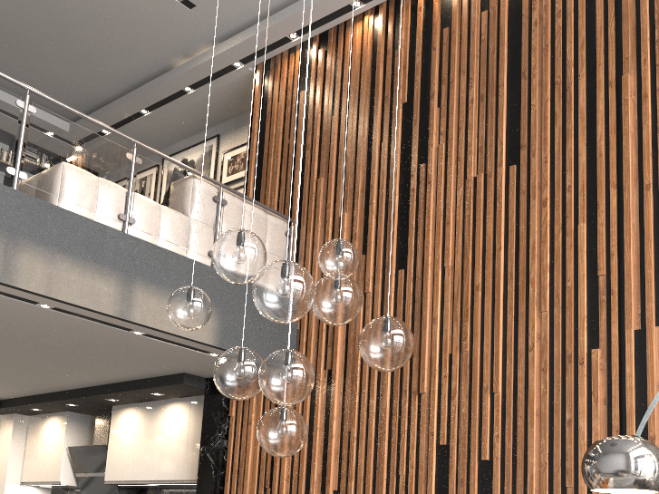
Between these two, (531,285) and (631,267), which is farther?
(531,285)

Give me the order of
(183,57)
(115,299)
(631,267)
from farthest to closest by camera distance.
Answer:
(183,57), (115,299), (631,267)

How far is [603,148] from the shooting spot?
5406mm

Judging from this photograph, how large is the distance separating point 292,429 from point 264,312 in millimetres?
827

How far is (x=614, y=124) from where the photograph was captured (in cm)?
540

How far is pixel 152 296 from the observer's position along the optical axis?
5.61m

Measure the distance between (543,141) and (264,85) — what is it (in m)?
3.25

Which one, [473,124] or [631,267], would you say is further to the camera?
[473,124]

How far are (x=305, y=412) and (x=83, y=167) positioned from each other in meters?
2.51

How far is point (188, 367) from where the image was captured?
265 inches

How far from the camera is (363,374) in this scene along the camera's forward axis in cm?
609

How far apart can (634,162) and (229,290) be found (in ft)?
9.84

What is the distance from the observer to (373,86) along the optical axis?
7.05 meters

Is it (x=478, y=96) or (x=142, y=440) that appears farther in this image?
(x=142, y=440)

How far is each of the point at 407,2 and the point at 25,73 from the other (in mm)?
4288

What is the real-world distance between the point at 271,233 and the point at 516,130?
2144 millimetres

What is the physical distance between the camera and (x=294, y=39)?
7765mm

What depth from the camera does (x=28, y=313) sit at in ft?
17.6

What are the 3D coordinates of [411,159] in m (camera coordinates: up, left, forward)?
(0.67, -0.65, 6.48)

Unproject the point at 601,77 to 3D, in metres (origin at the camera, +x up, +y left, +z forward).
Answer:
(1.10, -1.80, 5.59)

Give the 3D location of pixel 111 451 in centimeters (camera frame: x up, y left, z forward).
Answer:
(-212, 229, 805)

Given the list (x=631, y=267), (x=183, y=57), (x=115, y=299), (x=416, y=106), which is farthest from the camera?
(x=183, y=57)

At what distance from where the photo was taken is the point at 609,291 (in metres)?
5.05
